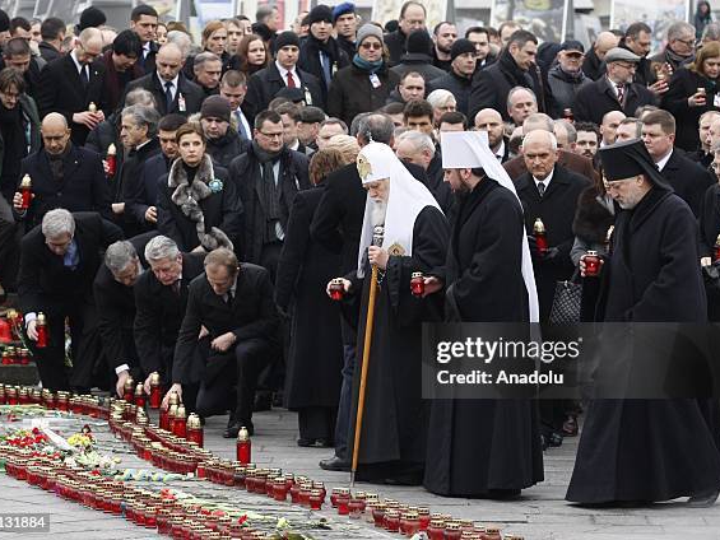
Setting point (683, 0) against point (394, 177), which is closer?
point (394, 177)

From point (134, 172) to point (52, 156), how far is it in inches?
31.2

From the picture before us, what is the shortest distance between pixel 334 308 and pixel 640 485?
11.9 ft

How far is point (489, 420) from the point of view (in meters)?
12.7

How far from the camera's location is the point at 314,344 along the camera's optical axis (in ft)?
49.9

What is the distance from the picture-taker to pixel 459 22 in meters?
25.8

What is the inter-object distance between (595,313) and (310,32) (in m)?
8.22

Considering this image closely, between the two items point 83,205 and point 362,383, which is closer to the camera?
point 362,383

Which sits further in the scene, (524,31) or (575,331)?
(524,31)

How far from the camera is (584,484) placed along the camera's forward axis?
1226 cm

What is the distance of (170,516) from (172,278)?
5468 millimetres

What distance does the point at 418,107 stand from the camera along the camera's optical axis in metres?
16.3

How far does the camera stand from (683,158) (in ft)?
52.0

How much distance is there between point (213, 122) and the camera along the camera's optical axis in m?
17.5

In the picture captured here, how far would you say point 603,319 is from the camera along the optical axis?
1275 cm

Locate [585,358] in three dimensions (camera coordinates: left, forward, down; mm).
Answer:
(-1453, 13100, 570)

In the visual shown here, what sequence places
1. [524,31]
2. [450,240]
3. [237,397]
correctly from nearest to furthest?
1. [450,240]
2. [237,397]
3. [524,31]

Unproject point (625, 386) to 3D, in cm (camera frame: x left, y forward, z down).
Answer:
(-161, 1232, 71)

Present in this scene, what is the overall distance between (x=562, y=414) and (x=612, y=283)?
2.88 meters

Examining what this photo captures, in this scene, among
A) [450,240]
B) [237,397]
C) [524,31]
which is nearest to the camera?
[450,240]

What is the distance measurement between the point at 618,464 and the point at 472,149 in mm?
2249

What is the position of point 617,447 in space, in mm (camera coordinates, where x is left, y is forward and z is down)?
(-1546, 12217, 1068)

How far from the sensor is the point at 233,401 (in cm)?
1598
